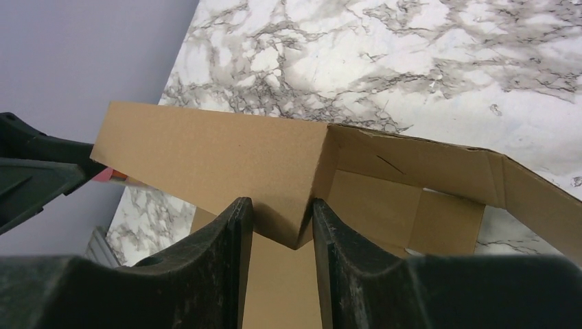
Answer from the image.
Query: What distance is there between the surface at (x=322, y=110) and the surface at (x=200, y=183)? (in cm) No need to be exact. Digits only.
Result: 22
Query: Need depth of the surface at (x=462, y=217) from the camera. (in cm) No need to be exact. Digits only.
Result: 25
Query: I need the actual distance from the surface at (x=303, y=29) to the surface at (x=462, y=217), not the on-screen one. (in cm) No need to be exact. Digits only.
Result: 31
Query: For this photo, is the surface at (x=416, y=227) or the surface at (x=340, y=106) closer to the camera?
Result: surface at (x=416, y=227)
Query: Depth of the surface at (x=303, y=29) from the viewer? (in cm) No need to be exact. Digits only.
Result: 41
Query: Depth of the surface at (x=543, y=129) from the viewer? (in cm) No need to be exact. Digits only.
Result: 23
